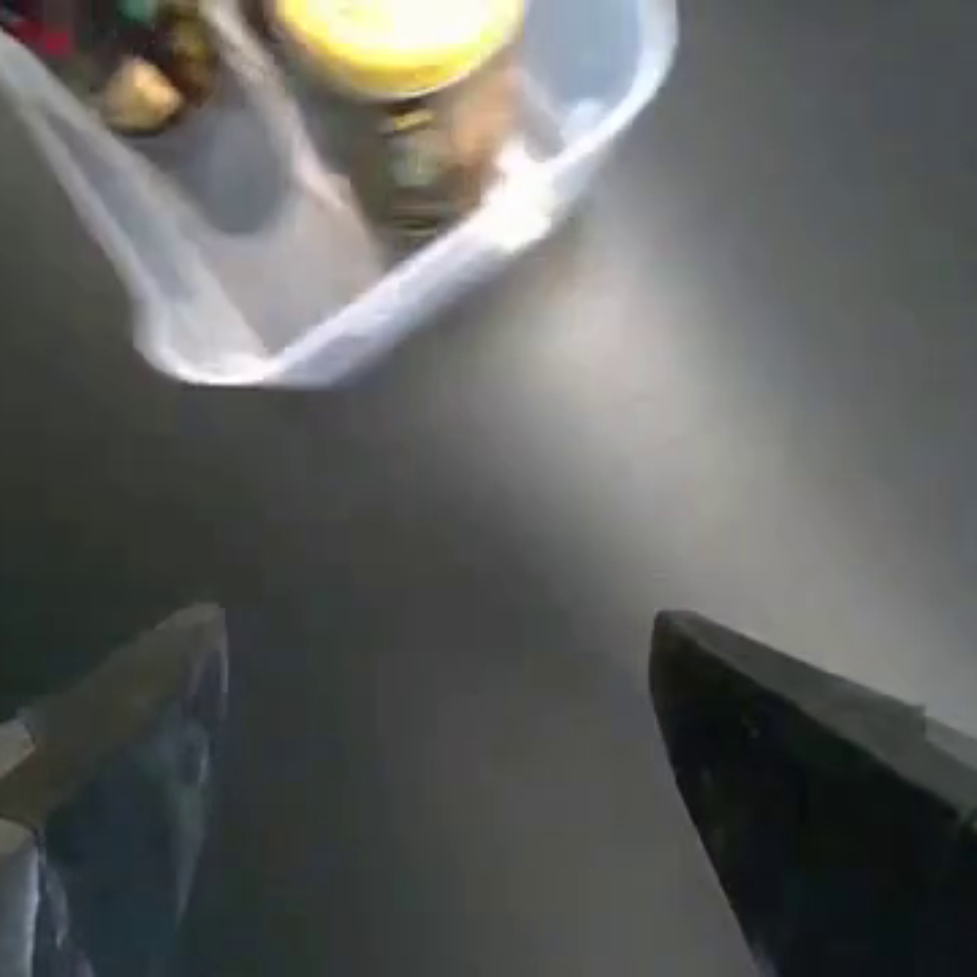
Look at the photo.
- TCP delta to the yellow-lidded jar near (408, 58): left 0.1 inches, up 3.0 inches and forward 3.6 inches
